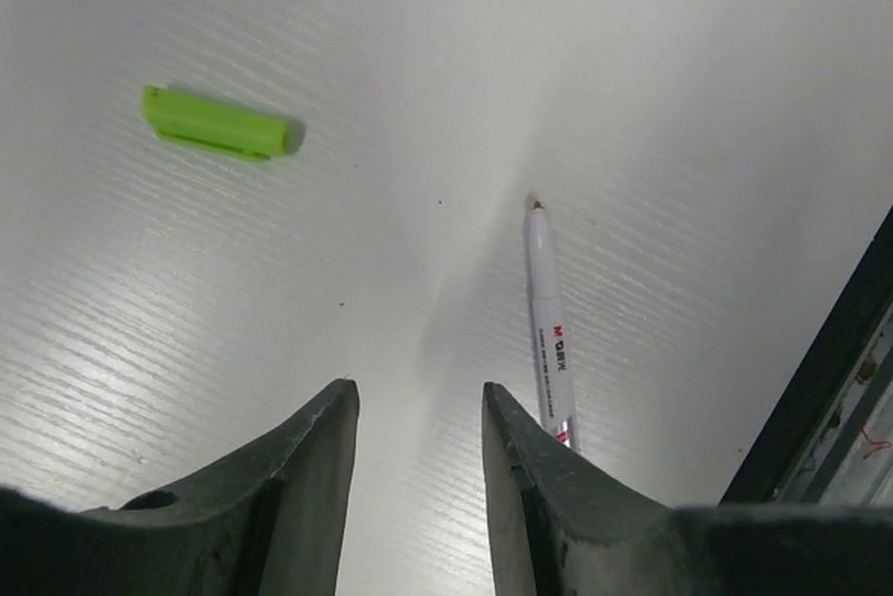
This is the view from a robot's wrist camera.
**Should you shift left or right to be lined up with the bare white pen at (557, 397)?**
right

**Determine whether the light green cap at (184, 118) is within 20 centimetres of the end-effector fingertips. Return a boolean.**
true

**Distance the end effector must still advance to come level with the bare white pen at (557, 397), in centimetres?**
3.2 centimetres

